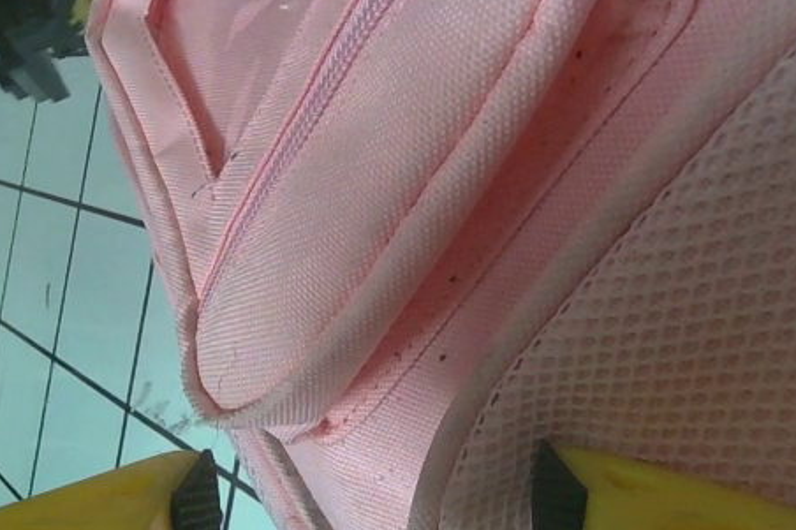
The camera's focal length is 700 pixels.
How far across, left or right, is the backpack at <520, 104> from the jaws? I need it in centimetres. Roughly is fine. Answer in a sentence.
Laterally, the backpack at <520, 104> lies away from the gripper tips by 2 centimeters right.
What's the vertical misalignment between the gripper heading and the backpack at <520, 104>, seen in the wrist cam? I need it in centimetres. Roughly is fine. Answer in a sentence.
To line the gripper up with the backpack at <520, 104> in its own frame, it must move 5 centimeters up.
